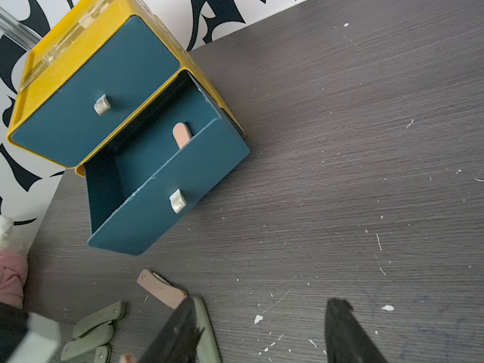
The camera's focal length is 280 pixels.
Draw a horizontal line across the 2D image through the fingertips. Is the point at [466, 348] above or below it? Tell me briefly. The point at [466, 348] appears below the fingertips in the 2D image.
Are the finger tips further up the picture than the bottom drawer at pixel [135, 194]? No.
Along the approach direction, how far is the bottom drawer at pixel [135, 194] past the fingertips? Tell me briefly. The bottom drawer at pixel [135, 194]: 17.4 cm.
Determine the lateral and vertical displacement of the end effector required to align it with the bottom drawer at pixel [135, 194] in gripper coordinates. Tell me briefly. The gripper should go 13.9 cm left and 7.4 cm down.
